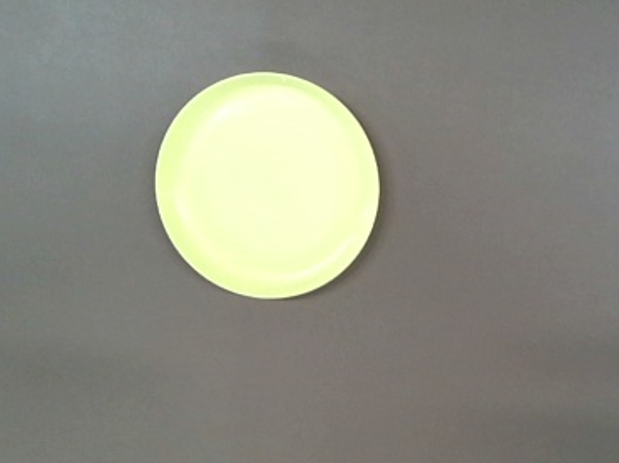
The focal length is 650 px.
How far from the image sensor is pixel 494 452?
0.556 m

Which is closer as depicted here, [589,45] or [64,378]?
[589,45]

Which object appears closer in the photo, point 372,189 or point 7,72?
point 372,189

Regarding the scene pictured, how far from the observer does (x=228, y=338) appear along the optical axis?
1.894 feet

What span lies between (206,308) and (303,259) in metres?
0.097

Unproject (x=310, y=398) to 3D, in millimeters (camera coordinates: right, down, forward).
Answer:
(1, 150, 573)

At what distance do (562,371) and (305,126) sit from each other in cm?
30.7

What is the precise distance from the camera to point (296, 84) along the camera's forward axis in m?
0.536

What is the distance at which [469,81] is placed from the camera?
52.8 centimetres

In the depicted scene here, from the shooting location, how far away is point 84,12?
0.561 metres

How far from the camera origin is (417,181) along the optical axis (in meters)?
0.542

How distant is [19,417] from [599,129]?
57.3 centimetres

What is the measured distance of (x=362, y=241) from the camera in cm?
54.4

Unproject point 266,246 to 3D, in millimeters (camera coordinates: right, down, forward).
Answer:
(-35, 14, 562)

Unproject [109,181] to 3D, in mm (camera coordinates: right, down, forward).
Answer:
(-168, -41, 575)

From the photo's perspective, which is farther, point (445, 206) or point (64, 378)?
point (64, 378)

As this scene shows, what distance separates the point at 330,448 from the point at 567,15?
42.0 centimetres

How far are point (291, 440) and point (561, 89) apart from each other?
0.382 metres

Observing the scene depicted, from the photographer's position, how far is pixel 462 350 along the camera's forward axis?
1.807 feet

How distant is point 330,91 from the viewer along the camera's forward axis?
544mm

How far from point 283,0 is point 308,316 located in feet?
0.855
